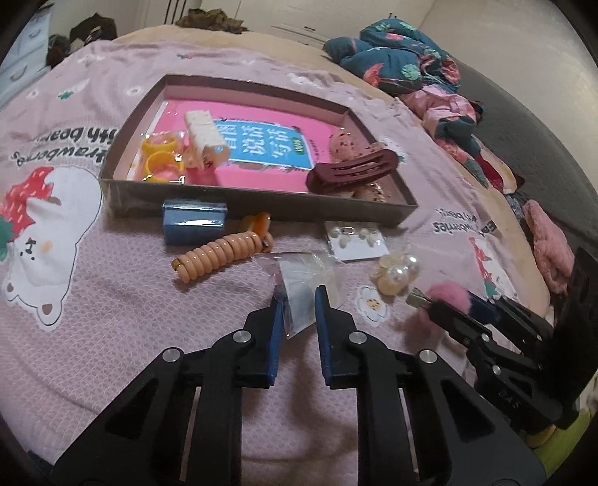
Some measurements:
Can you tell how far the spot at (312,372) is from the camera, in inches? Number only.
5.0
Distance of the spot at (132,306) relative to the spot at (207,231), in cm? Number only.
7.0
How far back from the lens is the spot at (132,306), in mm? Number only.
109
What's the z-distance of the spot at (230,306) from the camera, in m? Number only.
0.136
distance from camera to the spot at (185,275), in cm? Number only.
12.4
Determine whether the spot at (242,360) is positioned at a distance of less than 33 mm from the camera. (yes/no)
No
